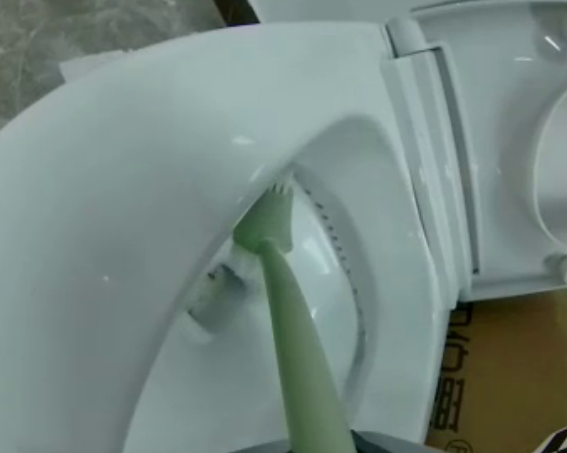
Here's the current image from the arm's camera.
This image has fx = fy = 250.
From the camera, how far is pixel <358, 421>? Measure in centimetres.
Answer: 21 centimetres.
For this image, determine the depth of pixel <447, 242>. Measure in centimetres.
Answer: 27 centimetres.
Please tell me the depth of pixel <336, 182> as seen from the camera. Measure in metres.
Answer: 0.25 metres.
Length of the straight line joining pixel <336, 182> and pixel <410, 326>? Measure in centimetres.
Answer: 19 centimetres.
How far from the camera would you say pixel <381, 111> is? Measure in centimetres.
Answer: 19 centimetres.
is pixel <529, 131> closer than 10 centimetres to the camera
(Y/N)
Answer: N.
